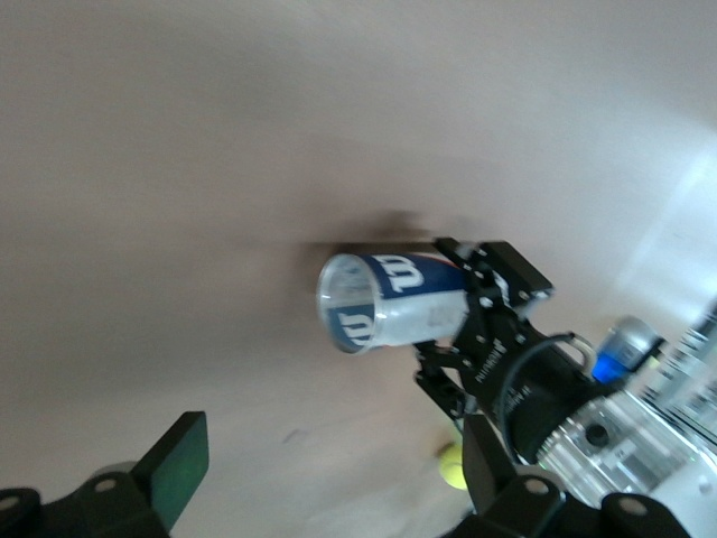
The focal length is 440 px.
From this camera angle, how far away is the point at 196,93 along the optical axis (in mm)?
225

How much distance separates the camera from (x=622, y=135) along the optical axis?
48.8 centimetres

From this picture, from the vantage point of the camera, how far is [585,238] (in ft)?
1.889

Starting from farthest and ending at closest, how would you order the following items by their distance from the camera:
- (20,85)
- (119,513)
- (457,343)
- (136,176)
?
(457,343) > (136,176) > (20,85) > (119,513)

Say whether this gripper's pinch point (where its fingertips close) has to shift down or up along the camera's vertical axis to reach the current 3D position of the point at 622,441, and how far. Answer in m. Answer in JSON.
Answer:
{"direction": "down", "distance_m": 0.040}

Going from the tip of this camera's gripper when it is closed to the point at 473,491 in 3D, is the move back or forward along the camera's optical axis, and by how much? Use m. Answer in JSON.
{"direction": "back", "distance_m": 0.031}

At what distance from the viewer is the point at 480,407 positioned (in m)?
0.333

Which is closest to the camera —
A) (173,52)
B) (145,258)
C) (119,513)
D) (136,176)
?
(119,513)

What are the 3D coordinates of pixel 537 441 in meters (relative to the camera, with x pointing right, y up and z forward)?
(0.116, -0.111, 0.286)

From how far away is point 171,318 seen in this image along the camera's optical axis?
28.8 cm

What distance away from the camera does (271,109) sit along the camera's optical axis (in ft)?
0.824

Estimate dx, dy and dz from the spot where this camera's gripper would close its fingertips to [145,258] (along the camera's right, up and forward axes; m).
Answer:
(-0.118, 0.071, 0.092)

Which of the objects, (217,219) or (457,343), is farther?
(457,343)

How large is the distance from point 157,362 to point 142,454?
0.308 ft

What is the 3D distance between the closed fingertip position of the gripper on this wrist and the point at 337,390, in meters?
0.283

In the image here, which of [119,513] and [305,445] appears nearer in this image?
[119,513]

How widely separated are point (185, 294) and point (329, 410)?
22.8cm

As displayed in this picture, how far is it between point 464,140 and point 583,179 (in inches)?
8.63

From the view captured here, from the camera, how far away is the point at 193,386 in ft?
1.083

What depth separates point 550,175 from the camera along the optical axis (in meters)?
0.451

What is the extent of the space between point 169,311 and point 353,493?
43.3cm

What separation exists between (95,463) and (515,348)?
31.7 cm

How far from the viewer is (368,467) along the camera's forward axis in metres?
0.577

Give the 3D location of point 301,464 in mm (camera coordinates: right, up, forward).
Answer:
(-67, -212, 480)

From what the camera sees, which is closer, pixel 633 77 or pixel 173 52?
pixel 173 52

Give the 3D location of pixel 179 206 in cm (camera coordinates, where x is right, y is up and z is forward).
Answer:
(-10.6, 3.9, 25.2)

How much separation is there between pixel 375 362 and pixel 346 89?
278 millimetres
